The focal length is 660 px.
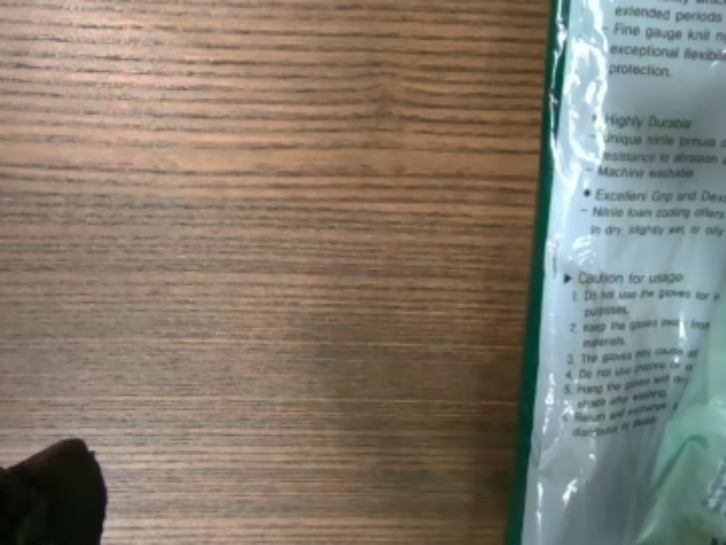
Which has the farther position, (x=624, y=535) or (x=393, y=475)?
(x=393, y=475)

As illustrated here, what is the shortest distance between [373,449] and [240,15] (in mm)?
104

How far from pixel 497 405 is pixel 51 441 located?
108mm

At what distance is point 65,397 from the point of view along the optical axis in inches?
6.47

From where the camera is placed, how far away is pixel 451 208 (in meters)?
0.143

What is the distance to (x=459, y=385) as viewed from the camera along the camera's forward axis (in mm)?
155

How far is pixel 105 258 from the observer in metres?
0.153

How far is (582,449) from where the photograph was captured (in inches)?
5.50

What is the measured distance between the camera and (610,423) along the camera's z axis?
0.455 ft

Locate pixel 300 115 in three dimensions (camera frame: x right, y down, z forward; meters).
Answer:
(-0.013, -0.034, 0.141)

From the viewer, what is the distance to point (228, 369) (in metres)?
0.159

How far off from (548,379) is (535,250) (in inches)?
1.10

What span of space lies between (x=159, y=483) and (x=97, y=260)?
2.28 inches

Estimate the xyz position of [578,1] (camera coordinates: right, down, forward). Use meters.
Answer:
(0.041, -0.052, 0.118)

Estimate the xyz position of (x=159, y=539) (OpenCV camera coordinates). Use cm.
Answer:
(-5.1, 6.8, 17.5)

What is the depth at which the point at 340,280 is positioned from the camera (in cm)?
15.0

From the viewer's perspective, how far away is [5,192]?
0.150 meters

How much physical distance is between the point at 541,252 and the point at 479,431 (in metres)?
0.051

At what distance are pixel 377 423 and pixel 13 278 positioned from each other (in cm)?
8.9

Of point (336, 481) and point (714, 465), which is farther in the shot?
point (336, 481)

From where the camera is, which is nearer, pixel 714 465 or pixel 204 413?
pixel 714 465
